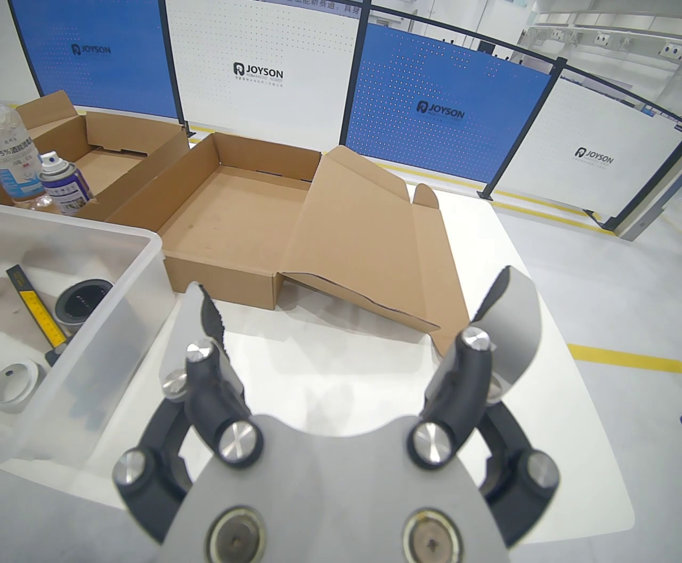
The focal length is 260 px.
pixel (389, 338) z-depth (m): 0.316
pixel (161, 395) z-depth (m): 0.233
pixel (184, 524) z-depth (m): 0.046
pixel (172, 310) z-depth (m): 0.294
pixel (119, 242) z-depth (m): 0.247
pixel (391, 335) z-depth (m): 0.320
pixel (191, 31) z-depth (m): 1.821
